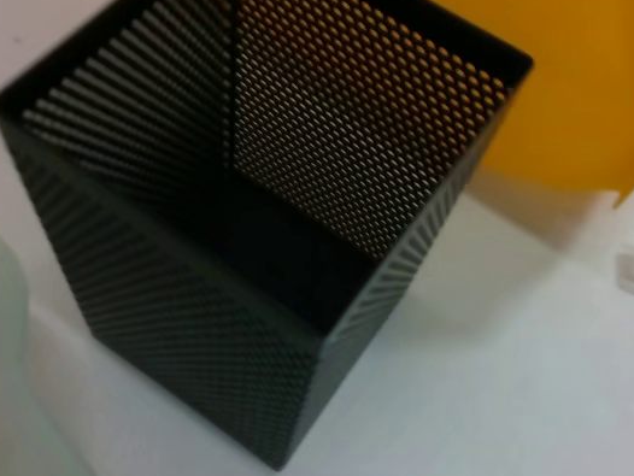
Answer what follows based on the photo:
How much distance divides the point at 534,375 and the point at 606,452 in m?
0.030

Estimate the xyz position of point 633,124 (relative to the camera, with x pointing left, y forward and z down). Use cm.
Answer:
(-8.6, 20.4, -3.1)

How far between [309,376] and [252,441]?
78 millimetres

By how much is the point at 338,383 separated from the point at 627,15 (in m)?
0.118

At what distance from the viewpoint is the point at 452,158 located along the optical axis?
17.6cm

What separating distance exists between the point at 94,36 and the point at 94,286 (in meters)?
0.060

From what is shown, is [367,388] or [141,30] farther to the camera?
[367,388]

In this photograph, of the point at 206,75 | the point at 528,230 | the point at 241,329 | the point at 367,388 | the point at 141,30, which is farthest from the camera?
the point at 528,230

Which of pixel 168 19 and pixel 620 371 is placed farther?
pixel 620 371

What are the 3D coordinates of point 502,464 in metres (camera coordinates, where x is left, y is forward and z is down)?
(-0.054, 0.217, 0.067)

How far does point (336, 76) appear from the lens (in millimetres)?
180

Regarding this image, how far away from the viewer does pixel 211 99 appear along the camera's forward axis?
19.7 cm

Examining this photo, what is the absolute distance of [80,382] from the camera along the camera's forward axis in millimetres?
213

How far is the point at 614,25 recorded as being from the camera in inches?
7.24

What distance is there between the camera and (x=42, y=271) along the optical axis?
0.228m

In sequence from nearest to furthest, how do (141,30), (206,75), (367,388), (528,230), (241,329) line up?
(241,329) < (141,30) < (206,75) < (367,388) < (528,230)

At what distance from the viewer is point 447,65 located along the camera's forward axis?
157mm

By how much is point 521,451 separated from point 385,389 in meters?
0.043

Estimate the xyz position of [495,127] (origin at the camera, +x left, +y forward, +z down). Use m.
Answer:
(-0.035, 0.147, -0.022)

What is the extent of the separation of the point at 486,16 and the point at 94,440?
0.532 ft

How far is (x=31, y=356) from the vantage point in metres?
0.215

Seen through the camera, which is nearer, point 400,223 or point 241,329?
point 241,329

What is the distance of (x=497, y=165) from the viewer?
26.0cm
